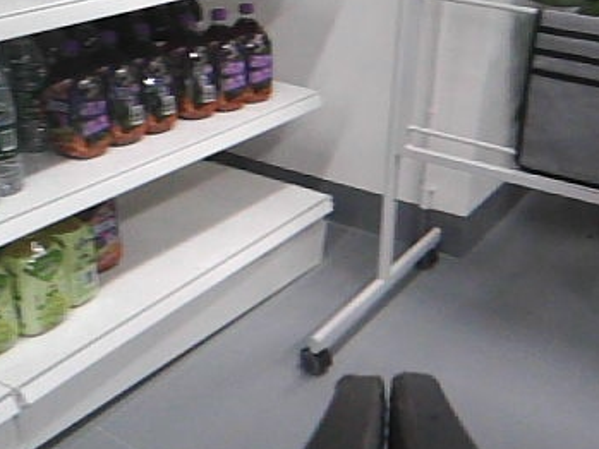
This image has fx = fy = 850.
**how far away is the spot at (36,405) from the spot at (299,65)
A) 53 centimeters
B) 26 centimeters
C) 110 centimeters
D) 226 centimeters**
C

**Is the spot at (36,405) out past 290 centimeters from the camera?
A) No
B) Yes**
A

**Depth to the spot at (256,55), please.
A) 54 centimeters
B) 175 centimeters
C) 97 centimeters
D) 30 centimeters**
B

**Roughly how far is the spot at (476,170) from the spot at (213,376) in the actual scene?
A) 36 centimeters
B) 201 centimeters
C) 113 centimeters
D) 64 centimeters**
D

